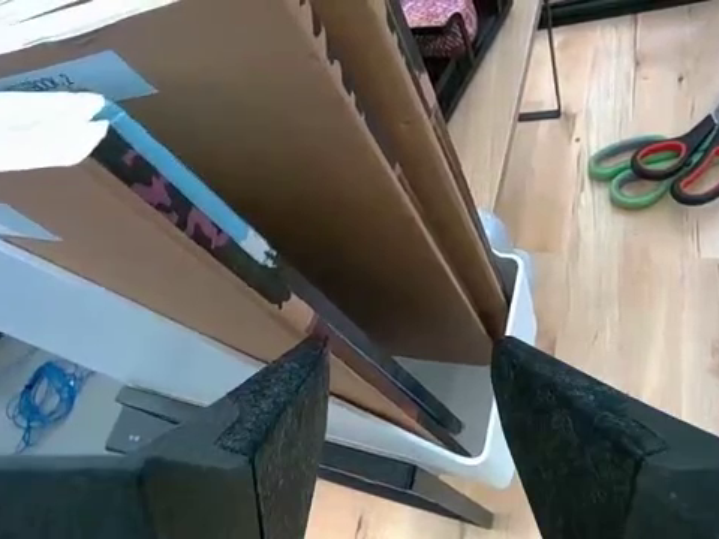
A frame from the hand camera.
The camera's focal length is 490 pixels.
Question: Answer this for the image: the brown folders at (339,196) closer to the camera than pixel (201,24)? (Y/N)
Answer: N

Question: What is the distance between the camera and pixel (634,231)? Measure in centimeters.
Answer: Close to 40.7 centimeters.

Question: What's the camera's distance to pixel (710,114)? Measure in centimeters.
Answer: 41.9 centimeters or so.

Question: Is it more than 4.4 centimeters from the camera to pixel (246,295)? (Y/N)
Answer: Y

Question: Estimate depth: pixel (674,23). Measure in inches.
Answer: Roughly 20.0 inches.

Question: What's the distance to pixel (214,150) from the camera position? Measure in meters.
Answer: I'd say 0.117 meters.

